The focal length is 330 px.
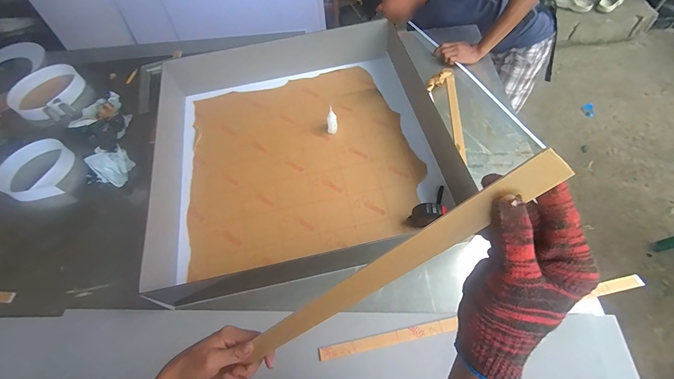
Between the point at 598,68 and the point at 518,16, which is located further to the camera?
the point at 598,68

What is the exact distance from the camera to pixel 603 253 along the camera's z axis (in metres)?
1.506

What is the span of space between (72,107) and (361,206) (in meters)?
1.041

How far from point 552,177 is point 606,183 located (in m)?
1.843

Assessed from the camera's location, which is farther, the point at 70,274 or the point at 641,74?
the point at 641,74

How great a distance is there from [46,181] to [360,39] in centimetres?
106.0

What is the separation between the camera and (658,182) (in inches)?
63.24

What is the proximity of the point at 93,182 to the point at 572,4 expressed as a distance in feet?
8.526

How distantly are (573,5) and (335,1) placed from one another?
1433mm

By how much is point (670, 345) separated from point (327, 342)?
57.24 inches

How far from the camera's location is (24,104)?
1202 mm

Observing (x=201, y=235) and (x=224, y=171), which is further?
(x=224, y=171)

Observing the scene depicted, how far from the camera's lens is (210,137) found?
1074mm

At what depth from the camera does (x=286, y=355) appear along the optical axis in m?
0.715

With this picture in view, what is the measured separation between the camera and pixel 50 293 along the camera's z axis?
0.839 metres

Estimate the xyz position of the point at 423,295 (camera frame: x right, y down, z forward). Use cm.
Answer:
(20.0, 24.5, 76.6)

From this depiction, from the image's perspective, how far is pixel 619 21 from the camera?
6.404 feet

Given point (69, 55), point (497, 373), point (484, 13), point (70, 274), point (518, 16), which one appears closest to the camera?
point (497, 373)

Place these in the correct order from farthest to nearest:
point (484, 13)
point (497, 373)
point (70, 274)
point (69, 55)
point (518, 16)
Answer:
point (69, 55)
point (484, 13)
point (518, 16)
point (70, 274)
point (497, 373)

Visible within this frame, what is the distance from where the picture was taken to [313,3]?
206.3 centimetres

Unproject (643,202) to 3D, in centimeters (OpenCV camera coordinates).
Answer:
(145.7, 6.1, 157.8)

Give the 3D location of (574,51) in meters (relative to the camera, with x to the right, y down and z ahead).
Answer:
(1.475, -0.859, 2.058)

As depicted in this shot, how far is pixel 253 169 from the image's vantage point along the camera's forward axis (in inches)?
39.65
